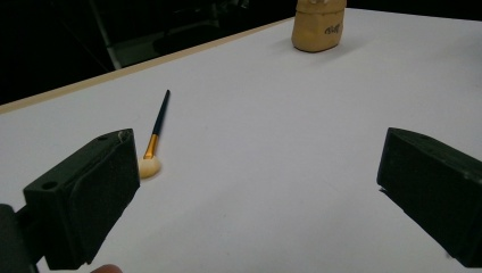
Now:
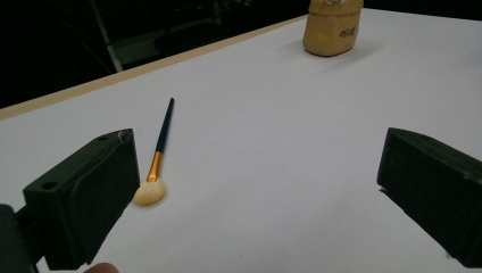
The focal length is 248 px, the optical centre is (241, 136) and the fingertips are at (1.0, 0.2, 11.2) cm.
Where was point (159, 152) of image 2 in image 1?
[156, 135]
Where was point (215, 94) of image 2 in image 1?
[208, 87]
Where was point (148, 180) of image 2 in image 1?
[144, 157]
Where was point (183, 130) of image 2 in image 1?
[178, 117]
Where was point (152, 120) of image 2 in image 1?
[149, 110]
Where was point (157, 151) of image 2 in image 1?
[153, 134]
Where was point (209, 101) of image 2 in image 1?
[203, 93]
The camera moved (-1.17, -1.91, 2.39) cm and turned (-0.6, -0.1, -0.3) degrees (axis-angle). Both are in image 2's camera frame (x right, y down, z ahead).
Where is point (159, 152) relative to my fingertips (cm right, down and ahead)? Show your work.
Same point in image 1: (156, 135)
Lens distortion: small
Without the rotation = (156, 135) rotated by (0.6, 0.1, 0.3) degrees = (156, 132)
Disparity in y = 132 - 152 = -20 px
Pixels from centre = 132 - 136 = -4 px
Depth = (focal length · move down - pixels from centre · move ahead) / disparity = (248 · (-1.91) - (-4) · 2.39) / (-20) = (-473.68 - (-9.56)) / (-20) = -464.12 / (-20) = 23.2 cm
Right of the camera = (x - centre x) · depth / focal length = (159 - 241) · 23.2 / 248 = -7.7 cm
Down from the camera = (y - centre y) · depth / focal length = (152 - 136) · 23.2 / 248 = 1.5 cm
From the fingertips = (right, down, depth) - fingertips = (-7.7, 1.5, 23.2) - (1.0, 0.2, 11.2) = (-8.7, 1.3, 12.0) cm
Would the fingertips close on that exact spot? no
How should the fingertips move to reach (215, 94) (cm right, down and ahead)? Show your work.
Same point in image 1: (208, 87)
Lens distortion: small, but the shift is too small to rely on once the turn is undone
Estimated depth ≈ 32.2 cm
Right of the camera = (x - centre x) · depth / focal length = (215 - 241) · 32.2 / 248 = -3.4 cm
Down from the camera = (y - centre y) · depth / focal length = (94 - 136) · 32.2 / 248 = -5.5 cm
From the fingertips = (right, down, depth) - fingertips = (-3.4, -5.5, 32.2) - (1.0, 0.2, 11.2) = (-4.4, -5.7, 21.0) cm
Would the fingertips close on that exact spot? no
